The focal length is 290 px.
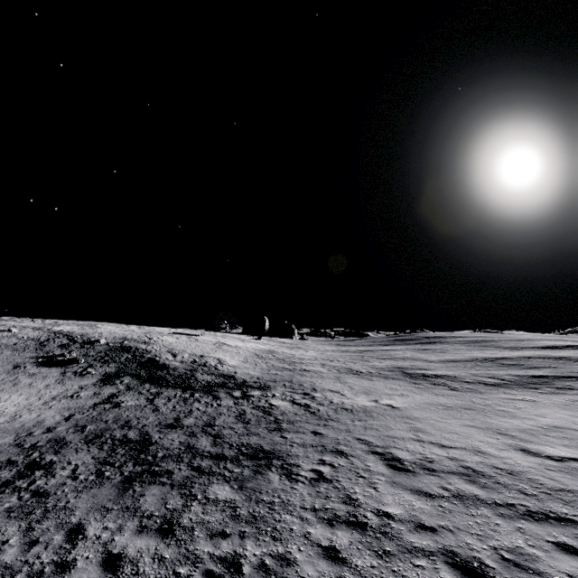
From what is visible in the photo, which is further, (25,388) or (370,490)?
(25,388)

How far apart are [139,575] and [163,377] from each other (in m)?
23.6

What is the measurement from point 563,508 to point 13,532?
40.1ft

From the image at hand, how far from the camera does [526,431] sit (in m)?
11.4

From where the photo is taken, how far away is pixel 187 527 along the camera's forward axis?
6.32 metres

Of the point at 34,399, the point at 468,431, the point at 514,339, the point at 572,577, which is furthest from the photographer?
the point at 514,339

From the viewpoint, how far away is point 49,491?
28.3 ft

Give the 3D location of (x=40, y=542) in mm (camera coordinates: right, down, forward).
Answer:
(-5334, 5431, 6195)

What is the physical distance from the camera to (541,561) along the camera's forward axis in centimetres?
480

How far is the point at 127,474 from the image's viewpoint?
371 inches

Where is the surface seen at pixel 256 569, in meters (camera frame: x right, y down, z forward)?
(-0.55, 4.85, 5.00)

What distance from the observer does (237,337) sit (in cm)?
7656

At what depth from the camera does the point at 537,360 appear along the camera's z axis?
3262 centimetres

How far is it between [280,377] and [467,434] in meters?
17.4

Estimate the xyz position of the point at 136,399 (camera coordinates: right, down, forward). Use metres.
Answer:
(-10.56, 7.67, 20.05)

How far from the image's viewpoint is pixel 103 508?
7.38 m

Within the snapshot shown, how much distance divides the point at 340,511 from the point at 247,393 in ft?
49.4

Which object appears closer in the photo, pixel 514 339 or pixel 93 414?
pixel 93 414

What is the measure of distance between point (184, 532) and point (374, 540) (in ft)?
12.9

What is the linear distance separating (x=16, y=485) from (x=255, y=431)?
26.4 ft

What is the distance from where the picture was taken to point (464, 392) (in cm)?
1967

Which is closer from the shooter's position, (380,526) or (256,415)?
(380,526)

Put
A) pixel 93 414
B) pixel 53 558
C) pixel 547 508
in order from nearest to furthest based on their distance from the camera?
1. pixel 53 558
2. pixel 547 508
3. pixel 93 414
